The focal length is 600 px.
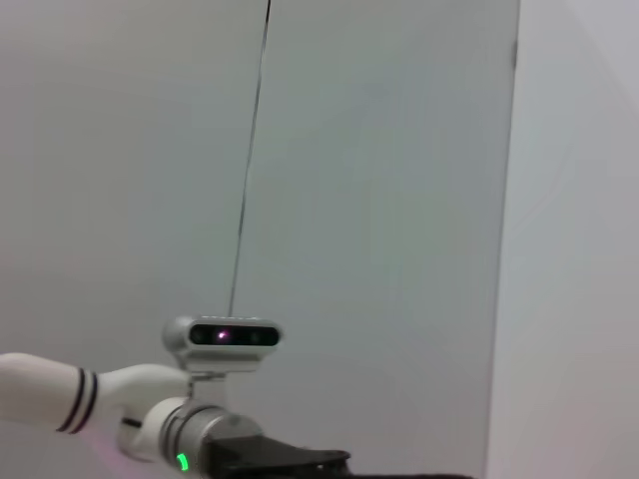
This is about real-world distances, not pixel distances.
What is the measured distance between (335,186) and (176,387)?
1.383 feet

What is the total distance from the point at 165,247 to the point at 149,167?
0.107 metres

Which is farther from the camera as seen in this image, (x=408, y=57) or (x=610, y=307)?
(x=408, y=57)

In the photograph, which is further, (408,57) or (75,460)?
(408,57)

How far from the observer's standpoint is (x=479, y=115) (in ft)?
2.977

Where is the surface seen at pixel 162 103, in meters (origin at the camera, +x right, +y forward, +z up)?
(-0.216, 0.800, 0.182)

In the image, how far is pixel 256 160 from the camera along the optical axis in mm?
819

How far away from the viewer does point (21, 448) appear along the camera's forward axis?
0.720 meters

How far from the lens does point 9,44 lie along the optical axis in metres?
0.769

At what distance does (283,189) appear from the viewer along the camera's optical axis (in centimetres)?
82.4

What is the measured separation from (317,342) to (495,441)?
305 millimetres

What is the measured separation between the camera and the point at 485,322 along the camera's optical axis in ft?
2.921

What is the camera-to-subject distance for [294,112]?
836 mm

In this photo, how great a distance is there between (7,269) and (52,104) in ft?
0.703

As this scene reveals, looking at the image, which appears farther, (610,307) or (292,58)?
(292,58)

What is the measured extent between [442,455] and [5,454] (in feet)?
1.833

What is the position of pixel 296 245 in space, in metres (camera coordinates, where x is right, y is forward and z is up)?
(-0.041, 0.820, -0.007)

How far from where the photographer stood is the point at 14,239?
2.427 feet

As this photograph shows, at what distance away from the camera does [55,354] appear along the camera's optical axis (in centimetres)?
73.7

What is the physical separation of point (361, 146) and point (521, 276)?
295mm

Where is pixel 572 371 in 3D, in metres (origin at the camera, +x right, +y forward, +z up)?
(0.303, 0.750, -0.161)
